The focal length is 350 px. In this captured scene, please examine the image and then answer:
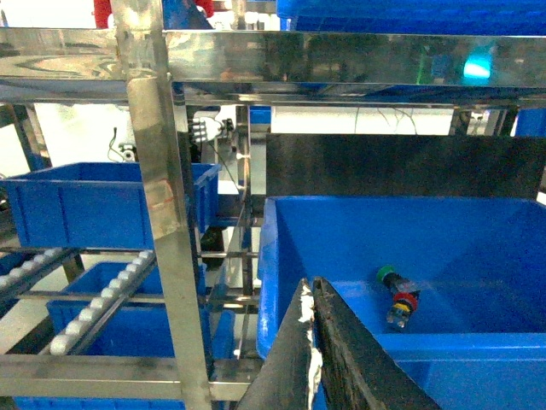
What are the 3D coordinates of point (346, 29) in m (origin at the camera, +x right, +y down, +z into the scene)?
(0.054, -0.152, 0.286)

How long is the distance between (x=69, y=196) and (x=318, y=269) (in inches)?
23.49

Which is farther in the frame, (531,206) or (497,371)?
(531,206)

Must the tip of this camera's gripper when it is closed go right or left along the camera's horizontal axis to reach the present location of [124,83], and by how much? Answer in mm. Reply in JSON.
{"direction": "left", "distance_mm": 133}

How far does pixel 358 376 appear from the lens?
6.6cm

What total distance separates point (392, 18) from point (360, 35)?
0.03 meters

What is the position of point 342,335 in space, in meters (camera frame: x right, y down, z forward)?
(0.013, 0.027, 0.076)

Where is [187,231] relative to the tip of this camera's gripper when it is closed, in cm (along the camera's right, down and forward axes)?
(-10.0, -0.5, 23.7)

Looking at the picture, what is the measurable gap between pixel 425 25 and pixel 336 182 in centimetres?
33.8

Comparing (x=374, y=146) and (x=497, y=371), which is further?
(x=374, y=146)

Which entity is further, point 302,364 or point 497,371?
point 497,371

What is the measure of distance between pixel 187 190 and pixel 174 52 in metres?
0.12

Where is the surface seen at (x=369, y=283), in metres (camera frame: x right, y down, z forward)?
(0.164, 0.131, 0.643)

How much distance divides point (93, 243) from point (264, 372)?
2.922ft

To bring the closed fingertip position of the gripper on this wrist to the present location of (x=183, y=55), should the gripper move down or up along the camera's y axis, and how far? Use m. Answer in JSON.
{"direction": "up", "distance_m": 0.142}

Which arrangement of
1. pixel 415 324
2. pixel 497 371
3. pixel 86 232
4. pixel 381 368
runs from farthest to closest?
pixel 86 232 → pixel 415 324 → pixel 497 371 → pixel 381 368

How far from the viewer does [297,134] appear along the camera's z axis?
576mm

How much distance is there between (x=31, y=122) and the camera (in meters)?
1.01

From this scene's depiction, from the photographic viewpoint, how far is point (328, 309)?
8.4 centimetres

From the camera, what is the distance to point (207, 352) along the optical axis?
44.1 cm

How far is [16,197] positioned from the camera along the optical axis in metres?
0.80

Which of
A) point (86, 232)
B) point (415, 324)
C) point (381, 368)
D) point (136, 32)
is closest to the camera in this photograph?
point (381, 368)

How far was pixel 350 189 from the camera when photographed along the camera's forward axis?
602mm

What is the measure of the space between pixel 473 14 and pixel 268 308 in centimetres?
29.3

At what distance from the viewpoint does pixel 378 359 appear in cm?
6.9

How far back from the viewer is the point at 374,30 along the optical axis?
28.4 cm

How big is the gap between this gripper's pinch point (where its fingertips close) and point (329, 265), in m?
0.54
